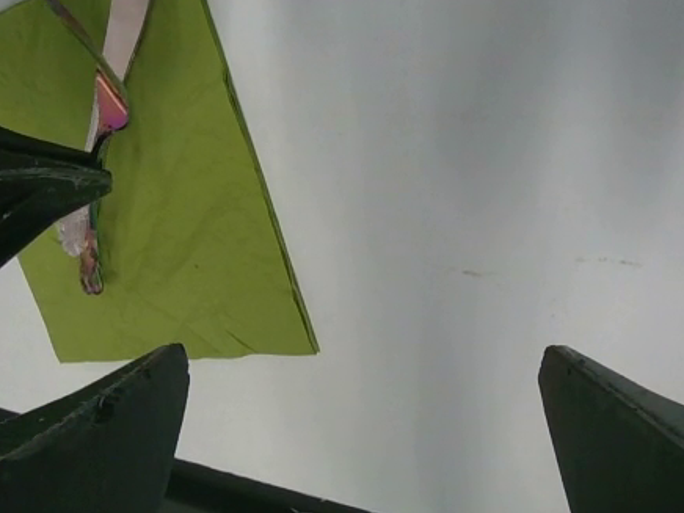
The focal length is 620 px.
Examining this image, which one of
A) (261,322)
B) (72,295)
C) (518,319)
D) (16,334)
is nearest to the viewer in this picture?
(518,319)

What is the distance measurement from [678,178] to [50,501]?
215mm

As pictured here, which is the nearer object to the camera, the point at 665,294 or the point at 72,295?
the point at 665,294

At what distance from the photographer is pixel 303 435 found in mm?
351

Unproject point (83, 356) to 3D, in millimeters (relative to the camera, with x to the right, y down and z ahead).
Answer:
(-168, 66, 404)

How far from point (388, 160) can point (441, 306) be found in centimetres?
7.0

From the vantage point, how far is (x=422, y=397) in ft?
0.995

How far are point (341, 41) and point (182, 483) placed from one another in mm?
330

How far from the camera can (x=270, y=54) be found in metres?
0.264

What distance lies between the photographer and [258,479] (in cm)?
38.6

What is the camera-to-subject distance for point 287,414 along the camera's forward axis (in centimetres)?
34.9

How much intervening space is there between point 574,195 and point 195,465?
1.028 feet

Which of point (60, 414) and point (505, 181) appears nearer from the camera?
point (60, 414)

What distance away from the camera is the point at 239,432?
375mm

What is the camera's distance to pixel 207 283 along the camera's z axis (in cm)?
32.6

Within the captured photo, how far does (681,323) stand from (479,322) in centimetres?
8.2

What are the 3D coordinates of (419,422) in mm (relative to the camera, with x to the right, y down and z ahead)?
(40, 85, 310)

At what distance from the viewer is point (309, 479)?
365 mm

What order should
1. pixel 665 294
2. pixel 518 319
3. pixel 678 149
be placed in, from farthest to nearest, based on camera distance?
1. pixel 518 319
2. pixel 665 294
3. pixel 678 149

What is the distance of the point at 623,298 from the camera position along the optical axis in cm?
23.9

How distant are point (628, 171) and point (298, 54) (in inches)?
5.44

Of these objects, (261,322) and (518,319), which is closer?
(518,319)

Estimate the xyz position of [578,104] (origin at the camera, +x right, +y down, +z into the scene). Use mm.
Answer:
(85, -55, 219)
